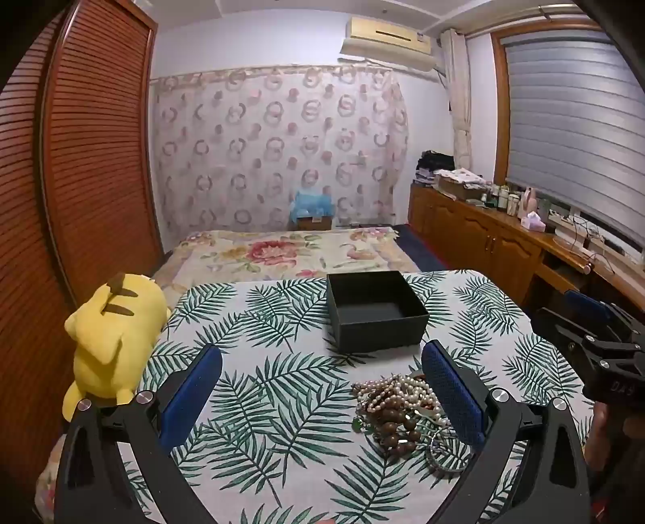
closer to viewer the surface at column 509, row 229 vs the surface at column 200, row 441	The surface at column 200, row 441
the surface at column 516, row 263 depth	1133 millimetres
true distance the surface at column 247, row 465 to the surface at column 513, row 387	356 millimetres
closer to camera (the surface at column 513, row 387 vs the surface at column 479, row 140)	The surface at column 513, row 387
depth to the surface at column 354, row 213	2279 millimetres
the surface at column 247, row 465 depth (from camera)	187 millimetres
